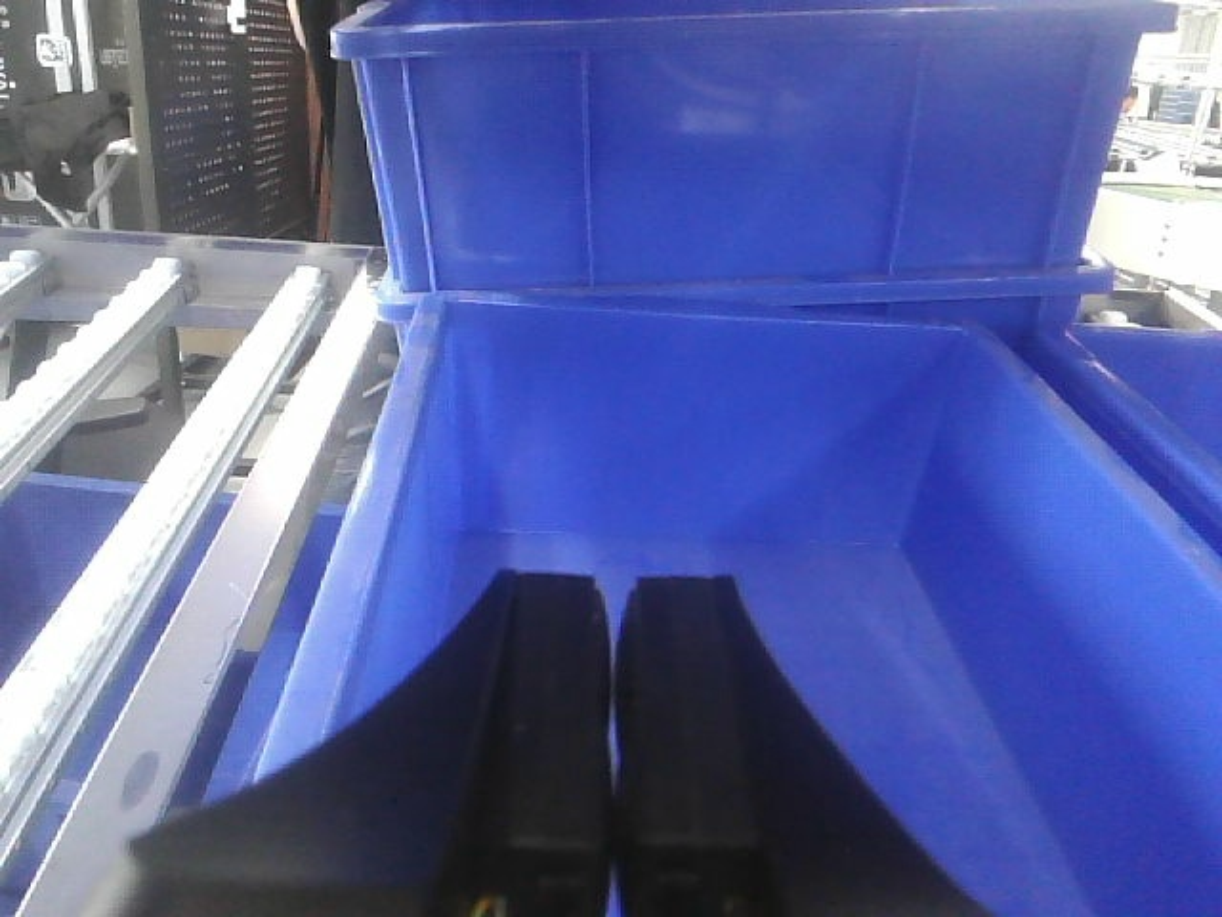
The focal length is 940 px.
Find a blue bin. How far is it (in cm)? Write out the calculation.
Pixel: (587, 142)
Edge pixels: (371, 145), (1108, 145)
Size in pixels = 1108 − 371 = 737 px
Physical size ≈ 41.7 cm
Depth = focal length × physical size / size in pixels = 940 × 41.7 / 737 = 53.2 cm
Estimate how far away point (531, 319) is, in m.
0.541
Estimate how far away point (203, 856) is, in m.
0.061
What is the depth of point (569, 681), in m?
0.094
